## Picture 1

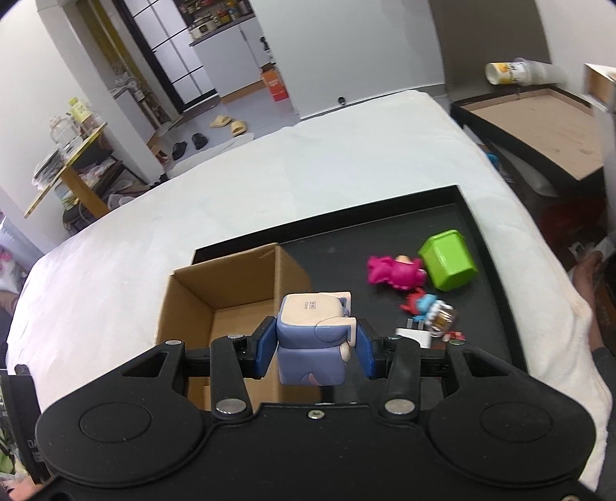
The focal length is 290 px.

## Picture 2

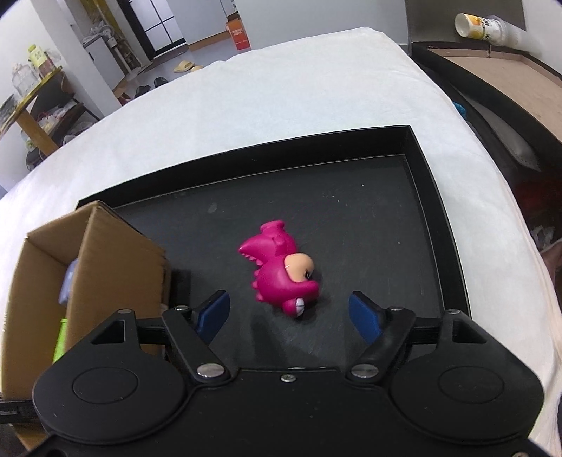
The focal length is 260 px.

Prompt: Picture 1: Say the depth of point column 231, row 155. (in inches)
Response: 25.3 inches

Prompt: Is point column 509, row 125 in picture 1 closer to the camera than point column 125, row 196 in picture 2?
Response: No

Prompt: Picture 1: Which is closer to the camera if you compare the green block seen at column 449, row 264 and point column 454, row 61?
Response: The green block seen at column 449, row 264

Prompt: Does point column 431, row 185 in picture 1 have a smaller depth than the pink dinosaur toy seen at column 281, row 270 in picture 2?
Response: No

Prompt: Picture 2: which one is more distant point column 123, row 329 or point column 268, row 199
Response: Point column 268, row 199

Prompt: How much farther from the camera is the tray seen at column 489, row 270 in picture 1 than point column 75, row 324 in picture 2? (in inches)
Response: 6.7 inches

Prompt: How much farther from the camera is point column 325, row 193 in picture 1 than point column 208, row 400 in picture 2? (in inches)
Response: 15.8 inches

